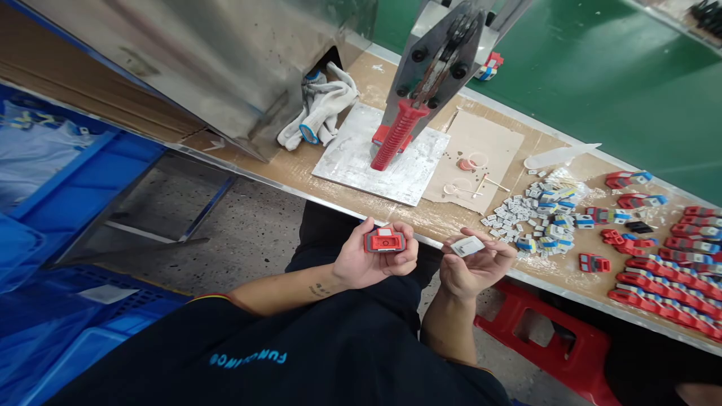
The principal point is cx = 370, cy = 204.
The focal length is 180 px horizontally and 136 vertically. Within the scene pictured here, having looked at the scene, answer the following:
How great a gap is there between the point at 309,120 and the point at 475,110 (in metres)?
0.345

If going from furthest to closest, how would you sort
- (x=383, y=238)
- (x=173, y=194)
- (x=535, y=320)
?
1. (x=535, y=320)
2. (x=173, y=194)
3. (x=383, y=238)

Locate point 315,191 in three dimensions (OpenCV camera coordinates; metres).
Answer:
(-0.099, -0.031, 0.317)

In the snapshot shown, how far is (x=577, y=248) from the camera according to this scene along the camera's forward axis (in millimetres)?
385

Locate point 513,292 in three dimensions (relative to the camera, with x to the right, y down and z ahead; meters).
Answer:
(0.850, 0.696, 1.052)

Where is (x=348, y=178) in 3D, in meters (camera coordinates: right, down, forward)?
(-0.039, -0.060, 0.308)

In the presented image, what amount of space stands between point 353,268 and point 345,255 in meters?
0.023

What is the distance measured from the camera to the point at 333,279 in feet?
0.723

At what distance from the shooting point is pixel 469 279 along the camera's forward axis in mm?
221

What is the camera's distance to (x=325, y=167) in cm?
30.5

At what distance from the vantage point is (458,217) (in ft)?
1.126

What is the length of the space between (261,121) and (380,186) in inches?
8.15

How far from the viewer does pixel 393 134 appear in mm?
152

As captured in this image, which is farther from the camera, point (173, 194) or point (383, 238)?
point (173, 194)

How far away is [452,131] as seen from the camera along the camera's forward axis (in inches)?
13.94

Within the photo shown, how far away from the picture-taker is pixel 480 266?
23.6cm

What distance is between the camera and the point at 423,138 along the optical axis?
33.0 cm

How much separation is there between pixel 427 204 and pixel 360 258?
0.645 feet

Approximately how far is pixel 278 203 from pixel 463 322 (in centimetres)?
104.0

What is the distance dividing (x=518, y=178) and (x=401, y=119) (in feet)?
1.205

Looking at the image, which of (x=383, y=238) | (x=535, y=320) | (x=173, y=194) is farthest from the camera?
(x=535, y=320)
